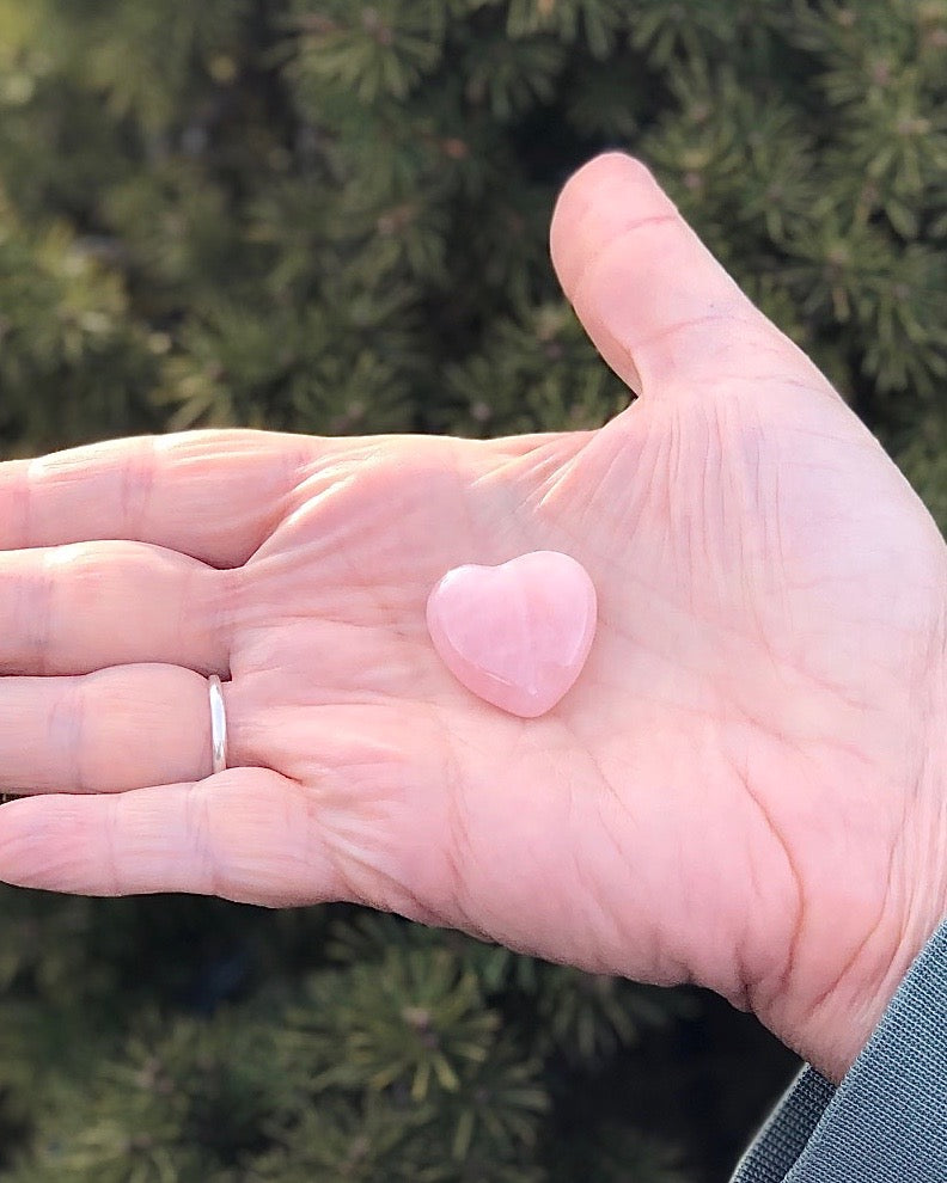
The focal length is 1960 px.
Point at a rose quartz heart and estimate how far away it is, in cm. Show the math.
Location: (515, 629)
Edge pixels: (432, 639), (594, 618)
Size in pixels = √((594 - 432)² + (639 - 618)²) = 163 px
Actual size ≈ 2.6 cm
Distance from the camera = focal length · actual size / size in pixels = 1960 · 2.6 / 163 = 31.3 cm
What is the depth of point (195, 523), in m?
0.33
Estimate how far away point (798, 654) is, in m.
0.31
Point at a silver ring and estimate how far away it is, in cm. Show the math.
Location: (218, 725)
Edge pixels: (214, 674), (220, 771)
Size in pixels = √((220 - 214)² + (771 - 674)²) = 97 px
Actual size ≈ 1.5 cm
Distance from the camera = focal length · actual size / size in pixels = 1960 · 1.5 / 97 = 30.3 cm
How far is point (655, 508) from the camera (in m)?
0.32
